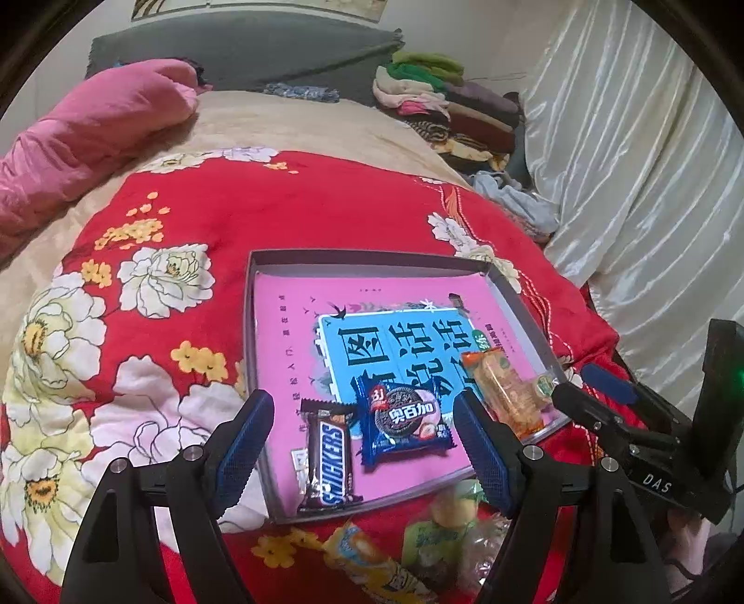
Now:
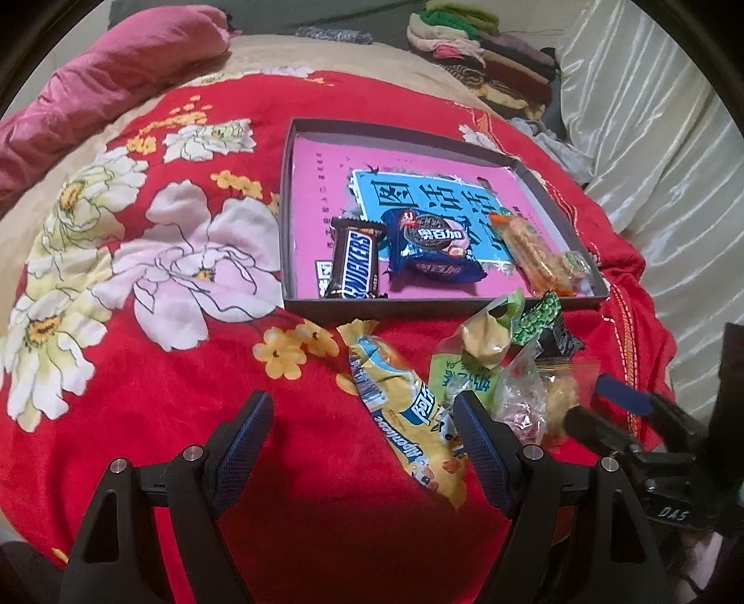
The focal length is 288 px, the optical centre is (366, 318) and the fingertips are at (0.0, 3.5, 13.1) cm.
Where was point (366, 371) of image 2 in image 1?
[349, 567]
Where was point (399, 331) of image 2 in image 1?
[374, 519]
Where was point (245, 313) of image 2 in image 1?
[237, 526]
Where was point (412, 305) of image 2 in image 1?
[385, 502]
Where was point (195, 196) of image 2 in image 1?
[158, 375]
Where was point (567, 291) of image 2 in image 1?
[537, 426]
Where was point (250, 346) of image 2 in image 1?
[248, 549]
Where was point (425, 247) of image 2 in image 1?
[396, 436]
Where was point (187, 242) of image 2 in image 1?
[160, 412]
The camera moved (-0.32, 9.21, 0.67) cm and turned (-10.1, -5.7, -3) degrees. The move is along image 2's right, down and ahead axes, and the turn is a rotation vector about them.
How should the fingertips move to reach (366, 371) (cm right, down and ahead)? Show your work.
In image 1: (349, 567)
Lens distortion: too large to triangulate
Estimated depth ≈ 13.4 cm
Right of the camera = (x - centre x) × depth / focal length = (366 - 366) × 13.4 / 288 = 0.0 cm
Down from the camera = (y - centre y) × depth / focal length = (371 - 318) × 13.4 / 288 = 2.5 cm
From the fingertips = (right, down, depth) - fingertips = (0.0, 2.5, 13.4) - (0.0, 3.5, 13.1) = (0.0, -1.0, 0.3) cm
Would closing now pinch that exact spot? maybe
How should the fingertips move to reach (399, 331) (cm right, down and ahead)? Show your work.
In image 1: (374, 519)
Lens distortion: too large to triangulate
Estimated depth ≈ 16.1 cm
Right of the camera = (x - centre x) × depth / focal length = (399 - 366) × 16.1 / 288 = 1.8 cm
Down from the camera = (y - centre y) × depth / focal length = (331 - 318) × 16.1 / 288 = 0.7 cm
From the fingertips = (right, down, depth) - fingertips = (1.8, 0.7, 16.1) - (0.0, 3.5, 13.1) = (1.8, -2.8, 3.0) cm
Would closing now pinch that exact spot? no
